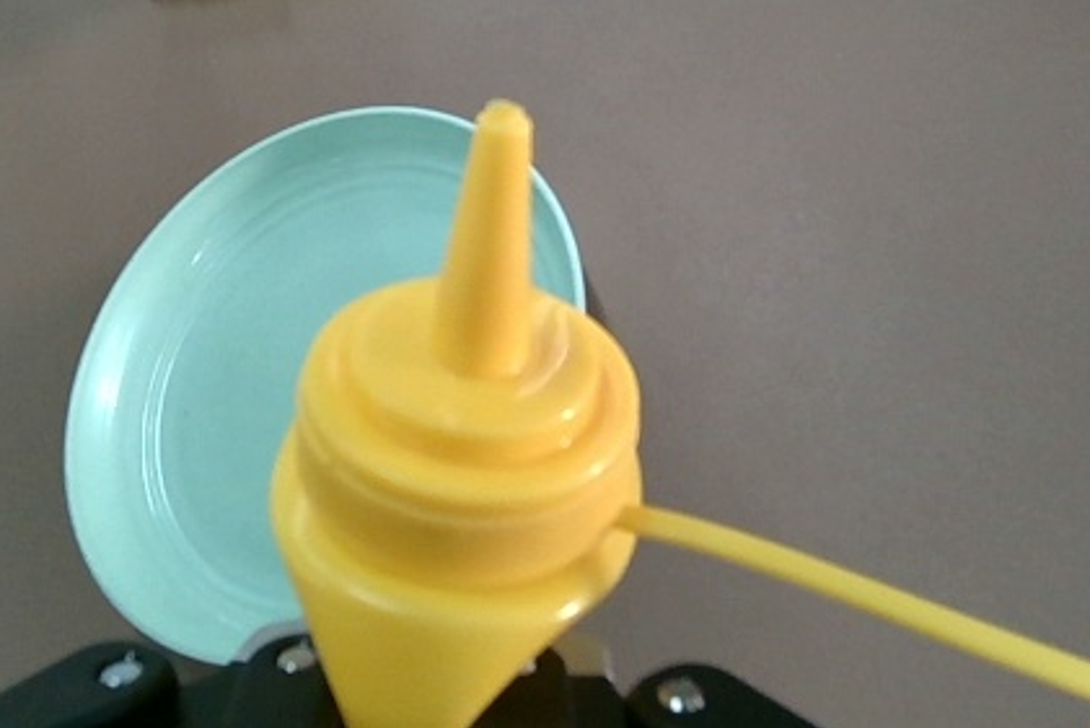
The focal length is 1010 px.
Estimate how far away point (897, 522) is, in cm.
27.0
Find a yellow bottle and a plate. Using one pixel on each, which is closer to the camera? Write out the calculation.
Yellow bottle: at (454, 477), depth ~ 10.3 cm
Plate: at (327, 213), depth ~ 38.6 cm
Comparison: 10.3 < 38.6
Answer: yellow bottle
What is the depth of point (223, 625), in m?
0.305
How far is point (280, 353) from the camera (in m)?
0.366
